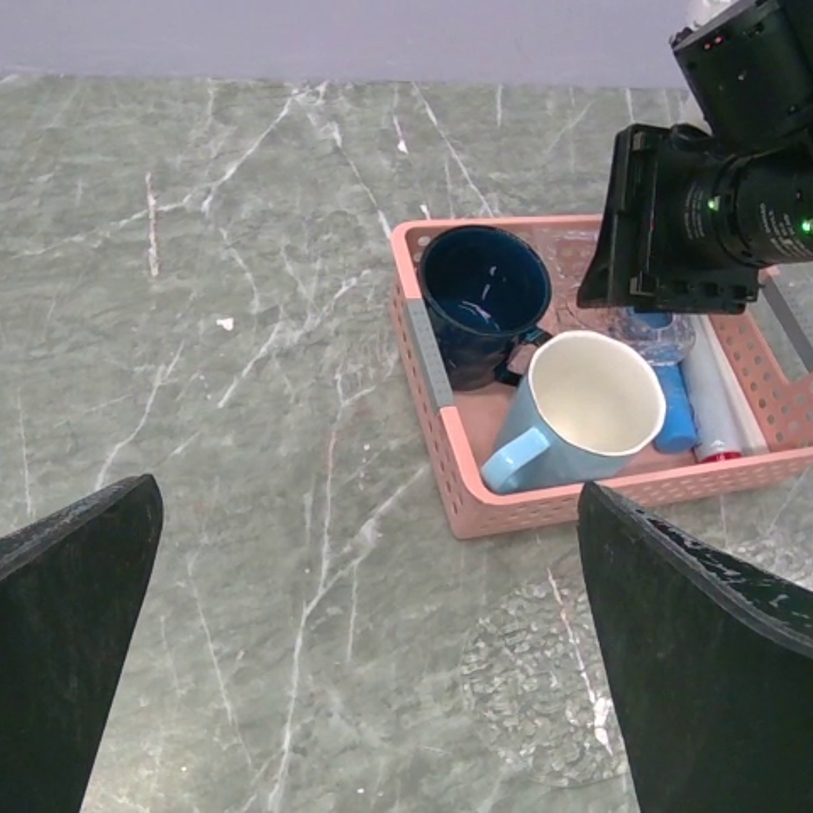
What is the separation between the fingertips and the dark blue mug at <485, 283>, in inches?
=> 15.6
